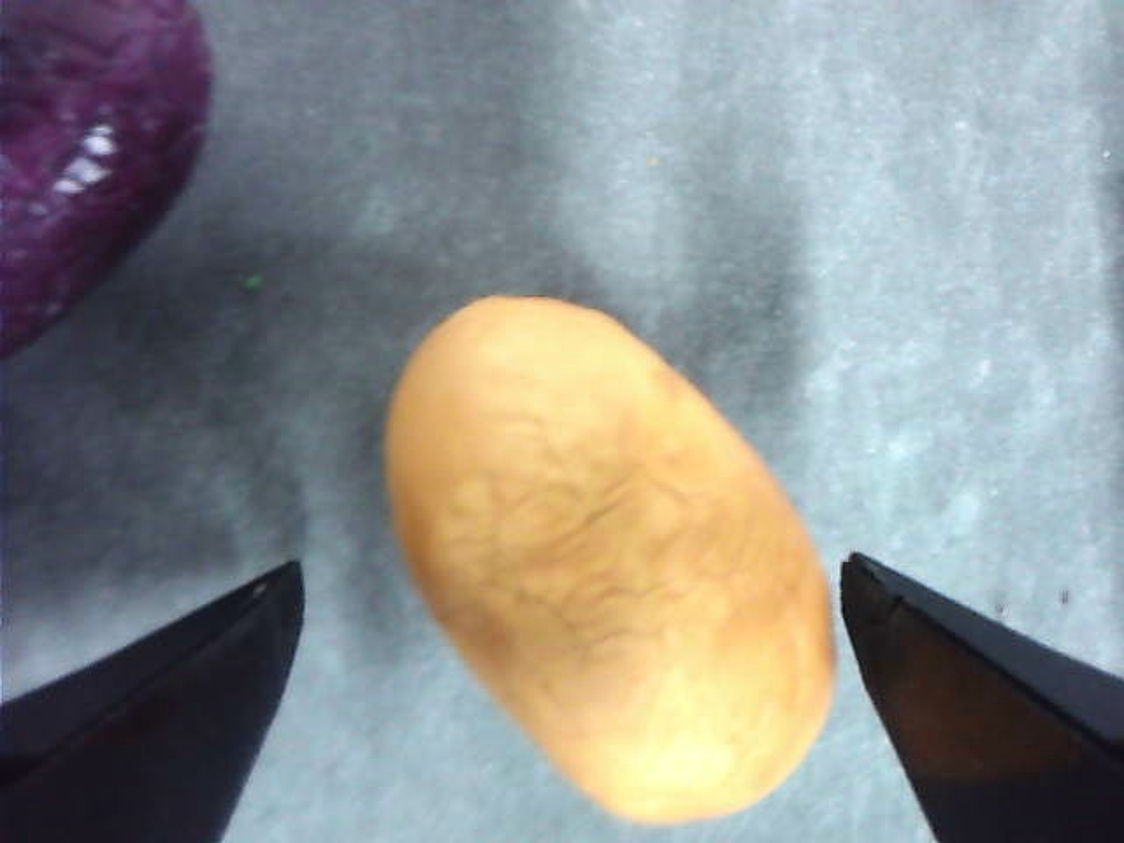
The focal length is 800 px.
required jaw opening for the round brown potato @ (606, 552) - 54 mm.
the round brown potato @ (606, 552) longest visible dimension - 85 mm.
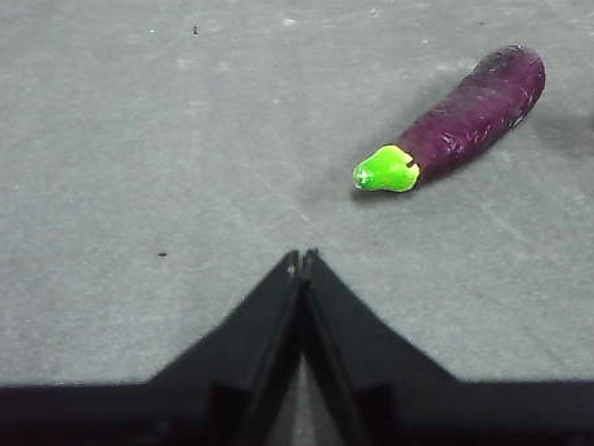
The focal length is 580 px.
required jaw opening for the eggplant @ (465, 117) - 35 mm.
